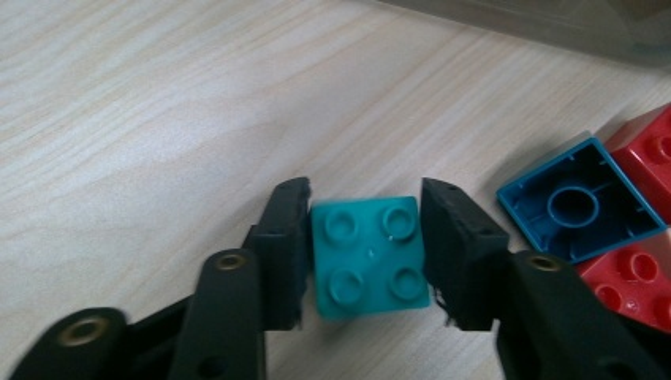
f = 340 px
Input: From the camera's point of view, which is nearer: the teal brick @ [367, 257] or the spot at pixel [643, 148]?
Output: The teal brick @ [367, 257], I think.
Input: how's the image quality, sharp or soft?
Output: A bit soft and grainy
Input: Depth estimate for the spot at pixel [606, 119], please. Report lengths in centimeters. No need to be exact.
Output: Looks like 14 cm.
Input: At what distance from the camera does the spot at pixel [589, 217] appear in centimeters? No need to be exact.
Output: Somewhere near 10 cm.
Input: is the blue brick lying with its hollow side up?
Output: Yes, its open underside is facing the camera.
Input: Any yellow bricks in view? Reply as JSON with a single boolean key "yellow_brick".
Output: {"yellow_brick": false}
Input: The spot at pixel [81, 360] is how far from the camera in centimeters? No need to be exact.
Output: Roughly 5 cm.
